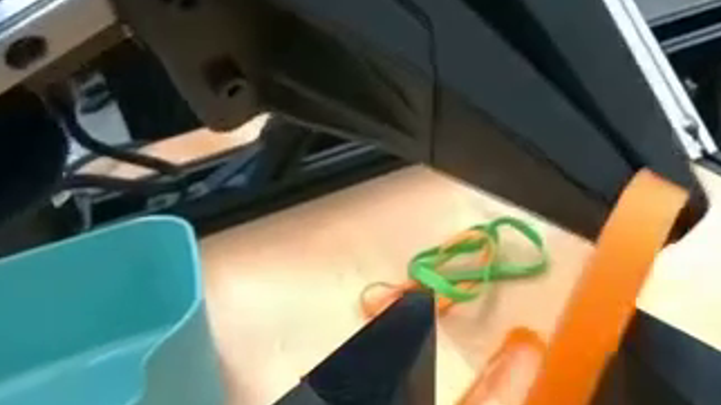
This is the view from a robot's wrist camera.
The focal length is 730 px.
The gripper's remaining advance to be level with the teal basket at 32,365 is 0.18 m.
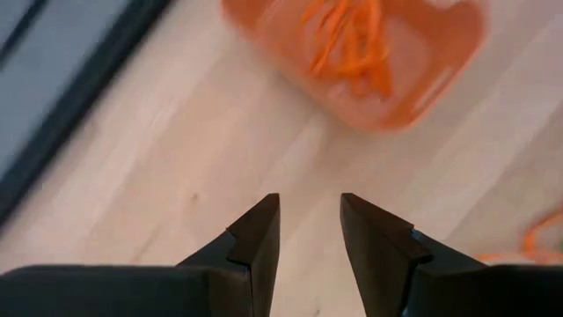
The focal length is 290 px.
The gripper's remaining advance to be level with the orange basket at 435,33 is 0.13 m.
